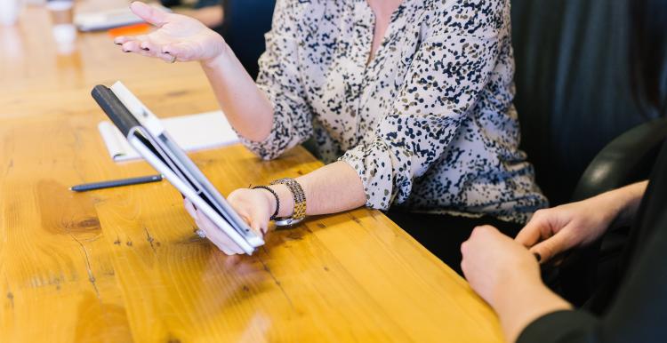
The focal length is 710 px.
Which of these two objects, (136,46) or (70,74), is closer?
(136,46)

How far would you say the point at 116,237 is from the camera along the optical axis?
109 centimetres

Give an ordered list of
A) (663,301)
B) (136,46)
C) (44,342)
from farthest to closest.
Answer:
(136,46) > (44,342) > (663,301)

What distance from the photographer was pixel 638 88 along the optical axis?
4.81 ft

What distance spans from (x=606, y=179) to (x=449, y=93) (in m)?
0.33

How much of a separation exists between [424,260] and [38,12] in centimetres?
235

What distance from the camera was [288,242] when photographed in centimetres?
108

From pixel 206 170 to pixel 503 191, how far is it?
2.06 ft

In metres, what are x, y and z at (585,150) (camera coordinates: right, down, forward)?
(0.56, -0.05, 1.57)

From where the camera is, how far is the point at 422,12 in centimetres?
138

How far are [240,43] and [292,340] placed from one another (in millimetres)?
1910

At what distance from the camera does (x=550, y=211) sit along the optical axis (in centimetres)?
108

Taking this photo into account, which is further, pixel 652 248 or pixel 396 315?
pixel 396 315

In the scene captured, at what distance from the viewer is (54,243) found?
1072 millimetres

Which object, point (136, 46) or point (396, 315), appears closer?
point (396, 315)

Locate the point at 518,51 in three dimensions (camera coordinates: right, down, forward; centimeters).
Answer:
(44, -28, 167)

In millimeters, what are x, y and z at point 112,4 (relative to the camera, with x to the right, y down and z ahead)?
(-920, -694, 2943)

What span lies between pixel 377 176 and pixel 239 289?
37 centimetres

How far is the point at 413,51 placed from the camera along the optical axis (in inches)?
54.5

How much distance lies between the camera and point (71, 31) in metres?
2.35

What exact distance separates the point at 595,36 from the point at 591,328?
952mm

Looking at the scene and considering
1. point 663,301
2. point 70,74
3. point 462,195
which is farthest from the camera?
point 70,74

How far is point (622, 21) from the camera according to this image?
1.46 meters
